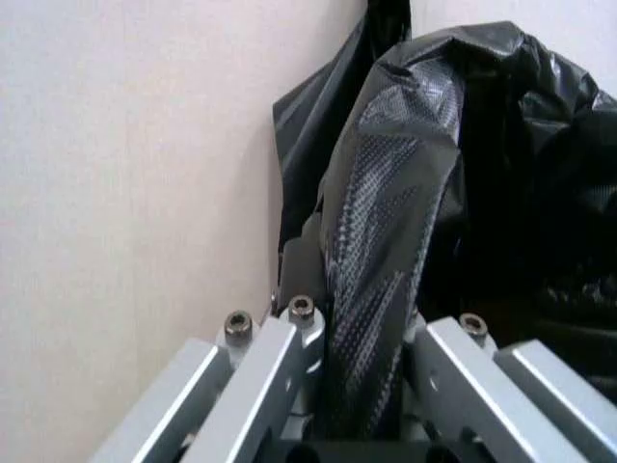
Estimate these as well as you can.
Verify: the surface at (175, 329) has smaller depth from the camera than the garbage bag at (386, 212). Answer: no
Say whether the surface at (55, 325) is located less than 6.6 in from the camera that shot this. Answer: no
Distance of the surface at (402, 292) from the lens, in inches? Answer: 3.5 in
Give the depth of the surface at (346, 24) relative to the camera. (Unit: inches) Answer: 13.7 in
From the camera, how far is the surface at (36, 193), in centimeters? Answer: 29.6 cm
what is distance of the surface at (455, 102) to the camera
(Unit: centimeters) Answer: 11.7 cm
